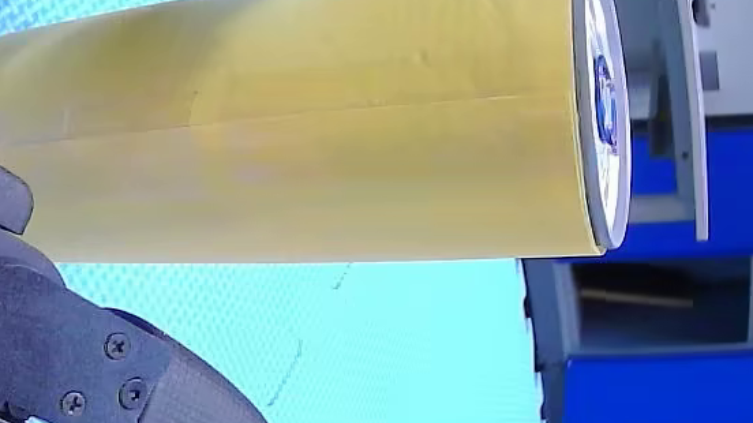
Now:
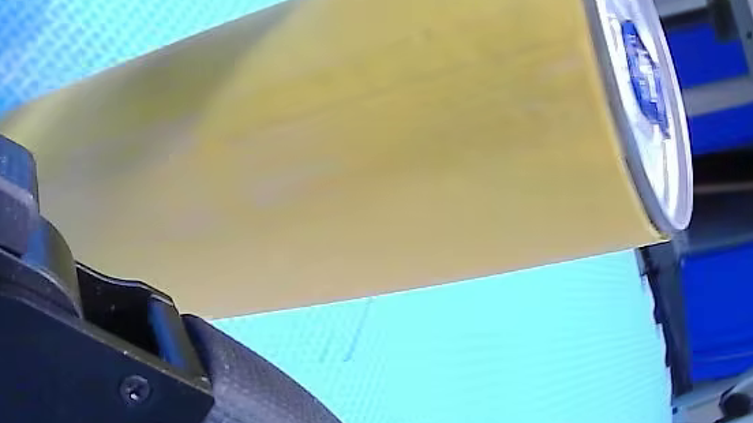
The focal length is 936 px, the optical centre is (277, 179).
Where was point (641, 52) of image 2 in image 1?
moved
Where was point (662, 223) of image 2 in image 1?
moved
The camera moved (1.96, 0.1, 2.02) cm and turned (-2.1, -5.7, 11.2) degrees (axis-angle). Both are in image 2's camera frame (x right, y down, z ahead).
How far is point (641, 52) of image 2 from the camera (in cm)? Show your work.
In image 1: it moved, so can't triangulate
Estimated depth ≈ 12.0 cm
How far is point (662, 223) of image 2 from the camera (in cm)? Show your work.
In image 1: it moved, so can't triangulate
Estimated depth ≈ 10.8 cm
